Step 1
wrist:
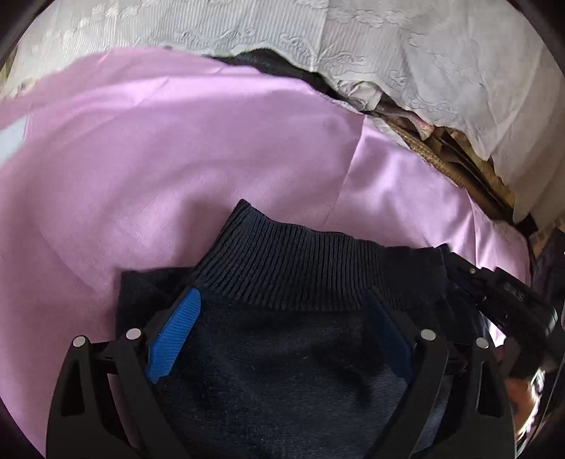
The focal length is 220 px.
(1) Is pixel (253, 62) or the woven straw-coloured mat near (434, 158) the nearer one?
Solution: That's pixel (253, 62).
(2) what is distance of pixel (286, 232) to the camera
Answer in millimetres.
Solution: The depth is 140 millimeters.
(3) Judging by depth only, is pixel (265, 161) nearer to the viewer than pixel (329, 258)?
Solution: No
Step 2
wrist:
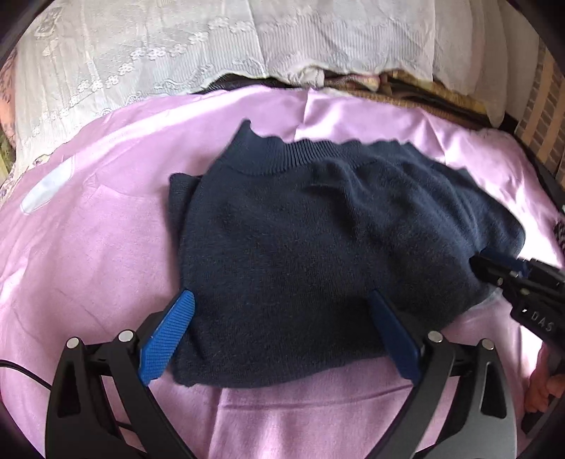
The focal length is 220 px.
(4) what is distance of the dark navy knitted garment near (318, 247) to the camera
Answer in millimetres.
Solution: The camera is 134 millimeters from the dark navy knitted garment near (318, 247).
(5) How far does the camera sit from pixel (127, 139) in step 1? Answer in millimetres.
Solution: The camera is 145 millimeters from pixel (127, 139) in step 1.
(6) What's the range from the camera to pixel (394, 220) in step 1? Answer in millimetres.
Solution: Estimated at 209 millimeters.
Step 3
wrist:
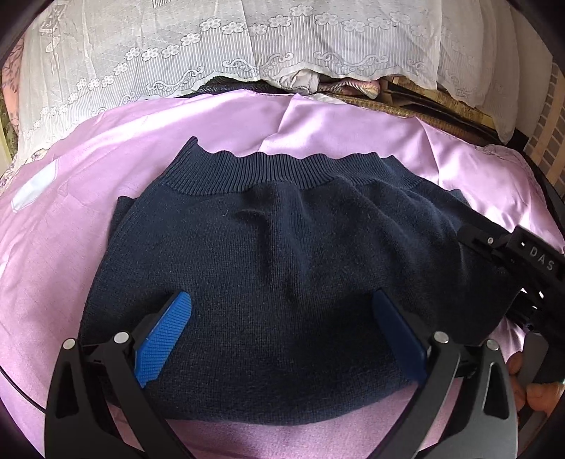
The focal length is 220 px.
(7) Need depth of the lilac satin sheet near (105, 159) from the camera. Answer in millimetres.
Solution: It's roughly 226 millimeters from the lens.
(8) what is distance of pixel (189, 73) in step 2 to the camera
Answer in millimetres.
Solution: The depth is 422 millimeters.
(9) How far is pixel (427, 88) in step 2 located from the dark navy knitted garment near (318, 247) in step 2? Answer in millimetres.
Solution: That's roughly 637 millimeters.
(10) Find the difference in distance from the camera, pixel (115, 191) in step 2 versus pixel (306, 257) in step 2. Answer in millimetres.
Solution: Pixel (115, 191) in step 2 is farther by 53 millimeters.
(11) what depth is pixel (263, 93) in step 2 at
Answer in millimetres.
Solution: It's about 371 millimeters away.
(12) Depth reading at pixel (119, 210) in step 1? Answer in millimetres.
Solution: Pixel (119, 210) in step 1 sits about 115 millimeters away.
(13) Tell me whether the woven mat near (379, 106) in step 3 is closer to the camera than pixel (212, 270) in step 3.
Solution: No
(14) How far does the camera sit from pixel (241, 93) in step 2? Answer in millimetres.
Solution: I'd estimate 369 millimeters.
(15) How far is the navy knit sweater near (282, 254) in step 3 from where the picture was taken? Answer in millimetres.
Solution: Estimated at 127 millimeters.
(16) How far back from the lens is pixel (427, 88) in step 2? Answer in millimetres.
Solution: Maybe 407 millimeters.
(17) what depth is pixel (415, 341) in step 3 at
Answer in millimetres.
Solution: It's 64 millimeters away.
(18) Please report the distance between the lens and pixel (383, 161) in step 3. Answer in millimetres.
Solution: The camera is 215 millimeters from pixel (383, 161) in step 3.
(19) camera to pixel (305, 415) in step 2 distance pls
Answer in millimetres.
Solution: The depth is 75 millimeters.
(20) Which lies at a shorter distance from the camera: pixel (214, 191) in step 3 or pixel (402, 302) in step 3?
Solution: Pixel (402, 302) in step 3 is closer to the camera.
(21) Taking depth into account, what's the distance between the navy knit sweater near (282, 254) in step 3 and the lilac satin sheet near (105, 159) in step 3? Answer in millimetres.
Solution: Around 299 millimeters, point to point.
